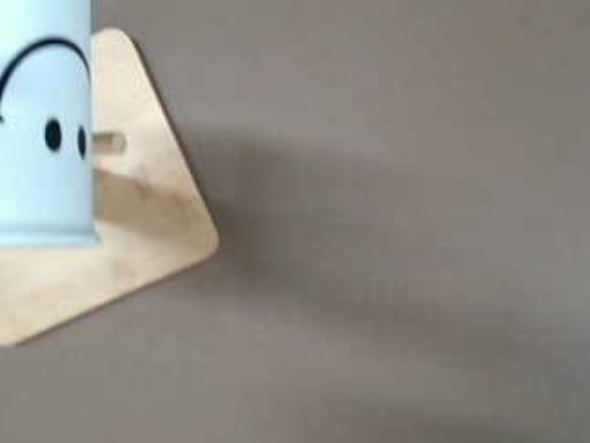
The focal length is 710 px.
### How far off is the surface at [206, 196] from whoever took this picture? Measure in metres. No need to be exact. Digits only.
0.45

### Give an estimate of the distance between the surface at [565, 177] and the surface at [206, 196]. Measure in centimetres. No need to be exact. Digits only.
23

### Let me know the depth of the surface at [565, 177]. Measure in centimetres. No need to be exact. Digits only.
44

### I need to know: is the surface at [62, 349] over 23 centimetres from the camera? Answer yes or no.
yes

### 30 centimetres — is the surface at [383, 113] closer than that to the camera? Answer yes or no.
no

